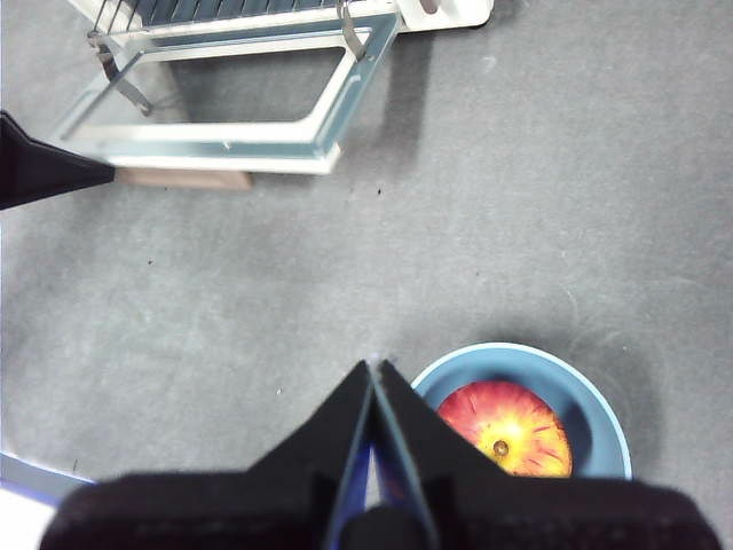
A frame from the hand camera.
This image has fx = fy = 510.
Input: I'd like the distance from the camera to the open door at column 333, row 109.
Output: 33.1 centimeters.
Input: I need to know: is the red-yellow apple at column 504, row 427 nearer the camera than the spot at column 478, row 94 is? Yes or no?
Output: Yes.
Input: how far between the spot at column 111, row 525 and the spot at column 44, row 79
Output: 71.4 centimeters.
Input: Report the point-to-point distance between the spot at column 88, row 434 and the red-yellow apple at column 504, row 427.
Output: 35.0 centimeters.
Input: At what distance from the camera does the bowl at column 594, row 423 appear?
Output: 27.4 centimeters.
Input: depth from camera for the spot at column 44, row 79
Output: 61.1 centimeters.
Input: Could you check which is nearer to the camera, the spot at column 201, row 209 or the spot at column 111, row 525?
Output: The spot at column 111, row 525.
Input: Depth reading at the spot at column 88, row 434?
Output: 42.9 centimeters.
